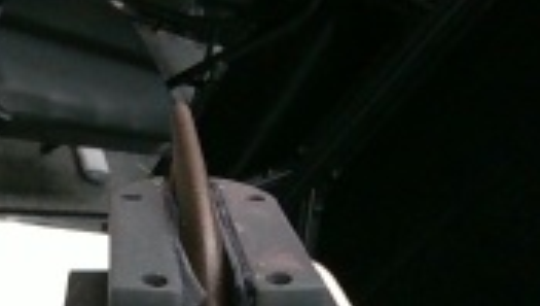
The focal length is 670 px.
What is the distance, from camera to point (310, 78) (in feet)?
4.666

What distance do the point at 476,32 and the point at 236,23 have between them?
51.4cm

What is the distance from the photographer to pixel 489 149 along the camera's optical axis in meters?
1.321

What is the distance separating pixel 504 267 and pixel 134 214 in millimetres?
1253

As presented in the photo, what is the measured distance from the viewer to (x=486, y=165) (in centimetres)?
131.9

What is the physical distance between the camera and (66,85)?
3.321 ft

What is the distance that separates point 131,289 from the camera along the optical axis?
0.264 feet

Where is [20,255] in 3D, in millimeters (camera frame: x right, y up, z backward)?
(-167, -67, -423)

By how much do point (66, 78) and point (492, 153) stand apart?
77.7cm

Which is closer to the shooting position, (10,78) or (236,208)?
(236,208)

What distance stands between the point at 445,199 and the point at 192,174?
130.0cm

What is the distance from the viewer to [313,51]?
4.511 feet

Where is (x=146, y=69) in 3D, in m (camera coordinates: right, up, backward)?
(-0.224, 0.150, -1.211)

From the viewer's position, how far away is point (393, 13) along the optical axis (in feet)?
4.400

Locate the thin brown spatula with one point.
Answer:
(186, 153)

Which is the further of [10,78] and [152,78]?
[152,78]

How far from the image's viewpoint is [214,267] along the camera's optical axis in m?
0.093
